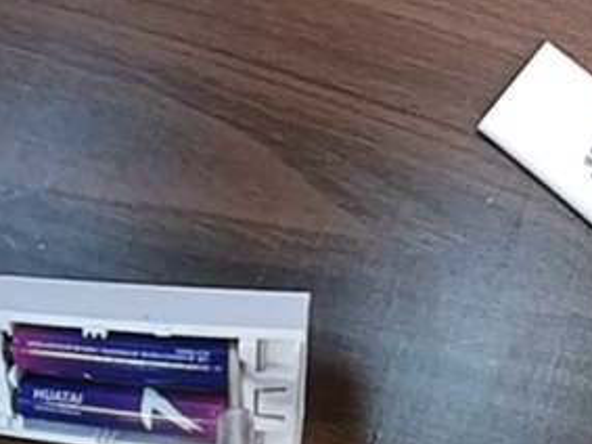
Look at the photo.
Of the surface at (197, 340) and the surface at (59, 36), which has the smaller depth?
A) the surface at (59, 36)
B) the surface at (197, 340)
B
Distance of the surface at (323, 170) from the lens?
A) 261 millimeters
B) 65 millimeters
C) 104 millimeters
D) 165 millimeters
D
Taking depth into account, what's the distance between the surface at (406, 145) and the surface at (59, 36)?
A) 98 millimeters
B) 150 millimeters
A
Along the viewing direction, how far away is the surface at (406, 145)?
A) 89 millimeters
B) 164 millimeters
B
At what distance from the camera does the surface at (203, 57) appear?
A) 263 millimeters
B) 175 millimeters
B
